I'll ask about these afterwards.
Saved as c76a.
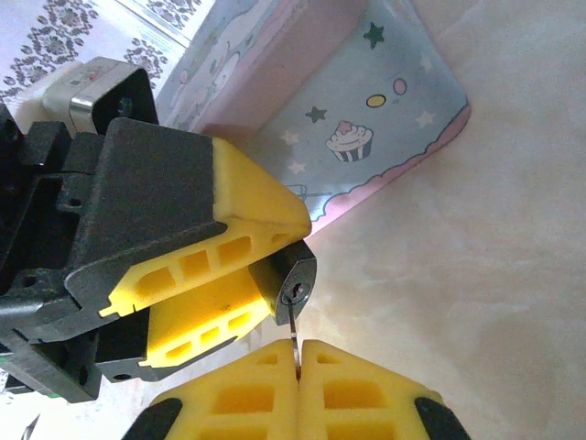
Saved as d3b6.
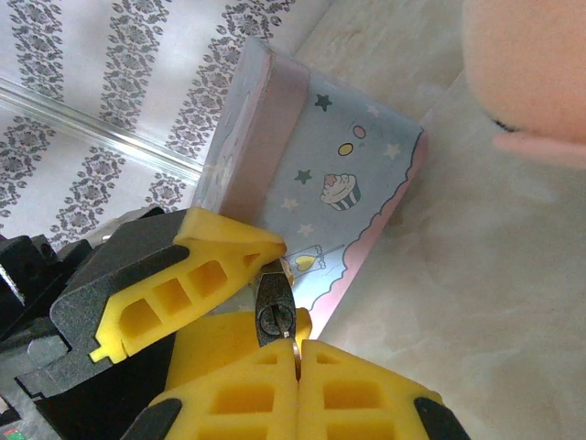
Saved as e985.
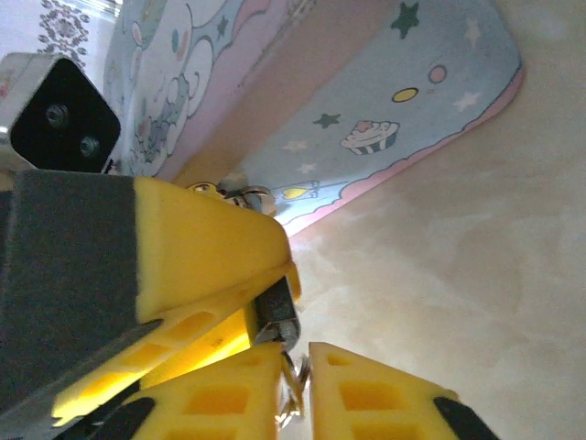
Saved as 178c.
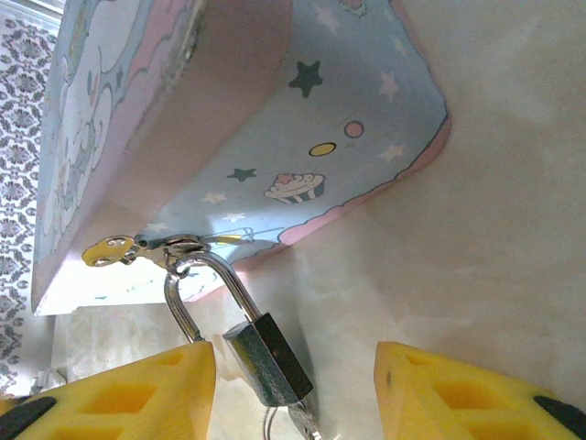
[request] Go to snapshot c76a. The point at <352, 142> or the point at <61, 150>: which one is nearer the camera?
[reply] The point at <61, 150>.
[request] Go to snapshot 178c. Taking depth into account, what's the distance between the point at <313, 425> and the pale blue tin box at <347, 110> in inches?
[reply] Roughly 4.2 inches.
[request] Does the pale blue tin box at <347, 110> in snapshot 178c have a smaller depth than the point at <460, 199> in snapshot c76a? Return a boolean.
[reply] True
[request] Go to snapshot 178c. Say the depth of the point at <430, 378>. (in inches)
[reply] Roughly 2.8 inches.
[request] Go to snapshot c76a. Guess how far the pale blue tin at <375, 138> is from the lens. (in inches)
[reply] Roughly 4.9 inches.
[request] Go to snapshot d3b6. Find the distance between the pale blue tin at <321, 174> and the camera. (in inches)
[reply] Roughly 5.7 inches.
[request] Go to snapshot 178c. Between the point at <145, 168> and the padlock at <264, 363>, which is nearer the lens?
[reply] The point at <145, 168>.
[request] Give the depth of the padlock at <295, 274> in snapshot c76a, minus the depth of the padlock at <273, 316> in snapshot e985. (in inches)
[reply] 0.9 inches.
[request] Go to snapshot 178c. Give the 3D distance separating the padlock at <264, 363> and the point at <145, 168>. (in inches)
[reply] Roughly 2.9 inches.
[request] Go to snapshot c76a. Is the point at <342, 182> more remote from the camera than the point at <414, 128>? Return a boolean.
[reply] True
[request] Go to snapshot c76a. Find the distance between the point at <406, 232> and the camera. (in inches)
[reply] Roughly 5.2 inches.
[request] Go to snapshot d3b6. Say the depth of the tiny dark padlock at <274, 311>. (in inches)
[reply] Roughly 4.6 inches.
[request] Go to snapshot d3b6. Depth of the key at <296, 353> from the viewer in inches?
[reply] Roughly 3.3 inches.
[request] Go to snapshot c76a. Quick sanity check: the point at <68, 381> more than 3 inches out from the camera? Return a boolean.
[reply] True
